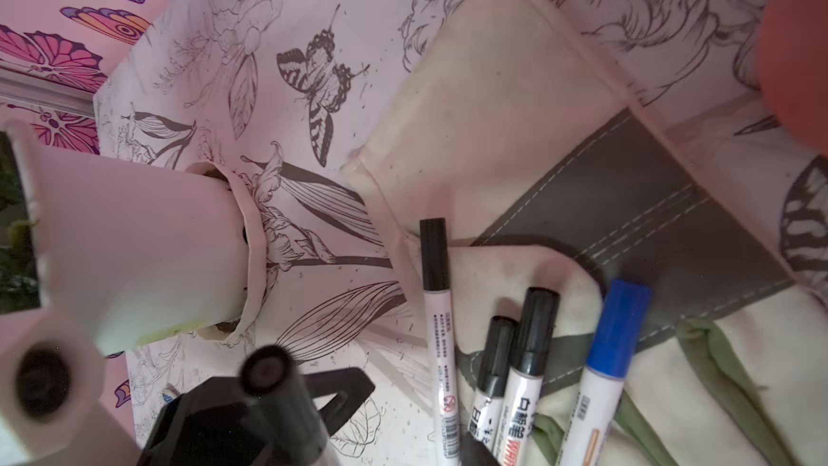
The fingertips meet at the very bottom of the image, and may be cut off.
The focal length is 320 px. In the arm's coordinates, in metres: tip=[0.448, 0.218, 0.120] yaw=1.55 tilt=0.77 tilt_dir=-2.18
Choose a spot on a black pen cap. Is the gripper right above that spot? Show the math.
Black pen cap: pixel (540, 302)
Going straight down, the gripper lands at: (475, 375)
Gap right in the image ≈ 0.030 m
Gap up in the image ≈ 0.038 m
Image right, in the arm's axes = (cos(yaw), sin(yaw)) = (cos(1.55), sin(1.55)) = (0.021, 1.000)
Image up, in the arm's axes = (-sin(yaw), cos(yaw)) = (-1.000, 0.021)
Move = gap right × image right + gap up × image up = 0.030 × (0.021, 1.000) + 0.038 × (-1.000, 0.021) = (-0.037, 0.031) m
Goal = tip + move = (0.448, 0.218) + (-0.037, 0.031) = (0.411, 0.249) m
Length of the move = √((-0.037)² + 0.031²) = 0.048 m
Lined up (within 0.02 m)? 0.048 ≥ 0.02, so no
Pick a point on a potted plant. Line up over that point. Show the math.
Potted plant: pixel (109, 239)
Going straight down, the gripper lands at: (475, 375)
Gap right in the image ≈ -0.189 m
Gap up in the image ≈ 0.066 m
Image right, in the arm's axes = (cos(yaw), sin(yaw)) = (cos(1.55), sin(1.55)) = (0.021, 1.000)
Image up, in the arm's axes = (-sin(yaw), cos(yaw)) = (-1.000, 0.021)
Move = gap right × image right + gap up × image up = -0.189 × (0.021, 1.000) + 0.066 × (-1.000, 0.021) = (-0.070, -0.188) m
Goal = tip + move = (0.448, 0.218) + (-0.070, -0.188) = (0.378, 0.030) m
Length of the move = √((-0.070)² + (-0.188)²) = 0.201 m
Lined up to begin with (within 0.02 m)? 0.201 ≥ 0.02, so no
